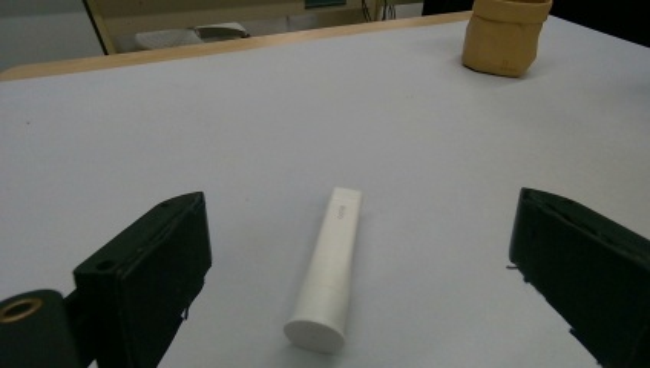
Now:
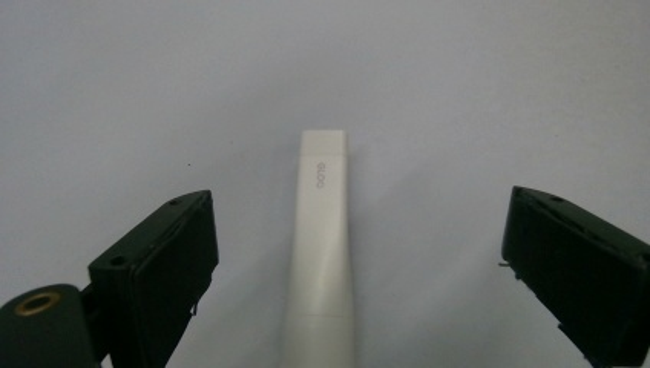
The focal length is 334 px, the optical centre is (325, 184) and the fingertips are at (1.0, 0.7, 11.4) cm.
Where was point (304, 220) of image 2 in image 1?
[325, 234]
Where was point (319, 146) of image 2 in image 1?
[343, 196]
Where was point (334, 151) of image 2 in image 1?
[354, 200]
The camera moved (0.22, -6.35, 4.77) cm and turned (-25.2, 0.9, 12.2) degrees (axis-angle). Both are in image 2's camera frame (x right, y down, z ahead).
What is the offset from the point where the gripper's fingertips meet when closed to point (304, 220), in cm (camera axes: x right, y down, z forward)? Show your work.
In image 1: (325, 234)
Lens distortion: small
With the camera's turn undone = (325, 234) rotated by (25.2, -0.9, -12.2) degrees = (314, 84)
Parallax in y = 84 - 220 = -136 px
Pixels from centre = 84 - 184 = -100 px
Depth = (focal length * move down - pixels from centre * move ahead) / parallax = (334 * (-6.35) - (-100) * 4.77) / (-136) = (-2120.9 - (-477)) / (-136) = -1643.9 / (-136) = 12.1 cm
Right of the camera = (x - centre x) * depth / focal length = (304 - 325) * 12.1 / 334 = -0.8 cm
Down from the camera = (y - centre y) * depth / focal length = (220 - 184) * 12.1 / 334 = 1.3 cm
Offset = (right, down, depth) - fingertips = (-0.8, 1.3, 12.1) - (1.0, 0.7, 11.4) = (-1.8, 0.6, 0.7) cm
Between the fingers? maybe
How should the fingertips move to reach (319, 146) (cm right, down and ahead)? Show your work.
In image 1: (343, 196)
Lens distortion: small
With the camera's turn undone = (343, 196) rotated by (25.2, -0.9, -12.2) degrees = (325, 38)
Parallax in y = 38 - 146 = -108 px
Pixels from centre = 38 - 184 = -146 px
Depth = (focal length * move down - pixels from centre * move ahead) / parallax = (334 * (-6.35) - (-146) * 4.77) / (-108) = (-2120.9 - (-696.42)) / (-108) = -1424.48 / (-108) = 13.2 cm
Right of the camera = (x - centre x) * depth / focal length = (319 - 325) * 13.2 / 334 = -0.2 cm
Down from the camera = (y - centre y) * depth / focal length = (146 - 184) * 13.2 / 334 = -1.5 cm
Offset = (right, down, depth) - fingertips = (-0.2, -1.5, 13.2) - (1.0, 0.7, 11.4) = (-1.2, -2.2, 1.8) cm
Between the fingers? no
